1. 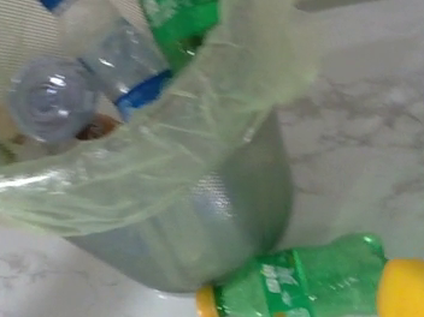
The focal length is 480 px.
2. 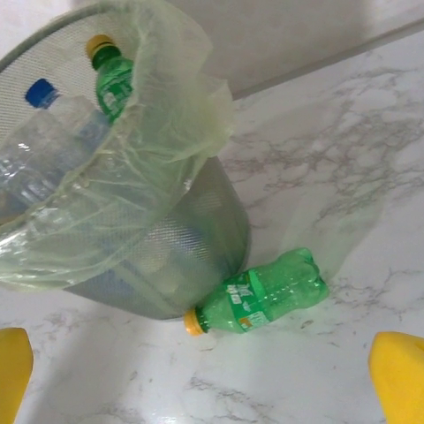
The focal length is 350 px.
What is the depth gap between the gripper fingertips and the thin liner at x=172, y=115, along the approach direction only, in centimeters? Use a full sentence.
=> Projected onto the approach axis, the distance from the fingertips to the thin liner at x=172, y=115 comes to 15.7 cm.
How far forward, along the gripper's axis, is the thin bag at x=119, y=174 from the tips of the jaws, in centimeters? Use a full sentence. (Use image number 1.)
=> Projected onto the approach axis, the distance from the fingertips to the thin bag at x=119, y=174 comes to 13.2 cm.
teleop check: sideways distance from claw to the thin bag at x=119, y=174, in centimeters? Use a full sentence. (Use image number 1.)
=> Seen from the wrist camera, the thin bag at x=119, y=174 is offset from the fingertips by 1.4 cm left.
